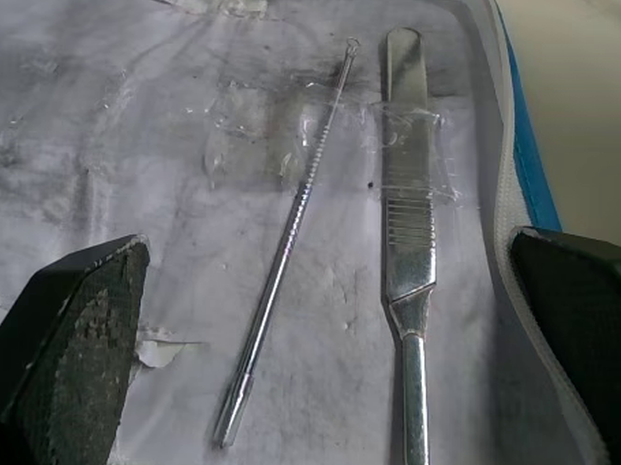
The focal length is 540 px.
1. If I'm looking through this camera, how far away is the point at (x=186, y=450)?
80 millimeters
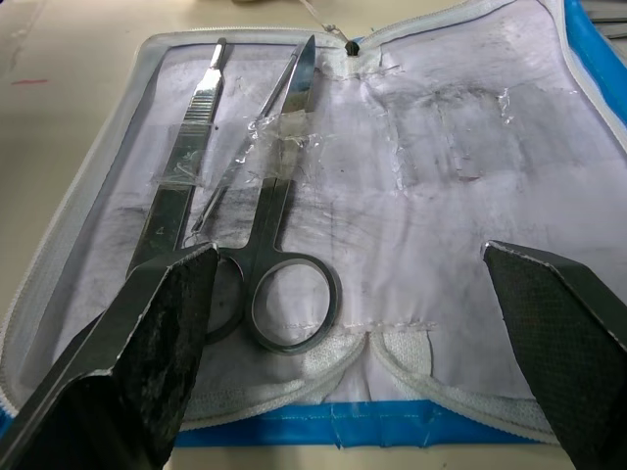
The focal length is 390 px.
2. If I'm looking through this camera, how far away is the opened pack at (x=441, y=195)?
106 millimeters
